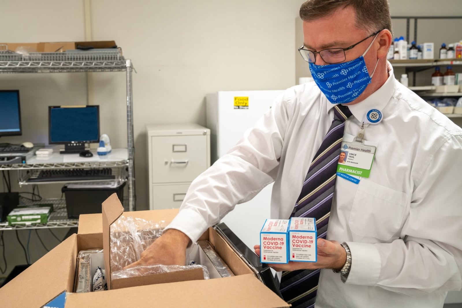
Quick one: depth of the computer keyboard located at (72, 175) in m?

2.84

Tell me which of the black plastic bin located at (88, 198) and the eyeglasses is more distant from the lens.

black plastic bin

Which is closest to the camera between the point at (195, 79) and the blue face mask located at (343, 79)?

blue face mask located at (343, 79)

So how far away from us is the point at (409, 218) in this picture in m?

1.39

What depth does the camera see the point at (286, 53) at in m?

3.55

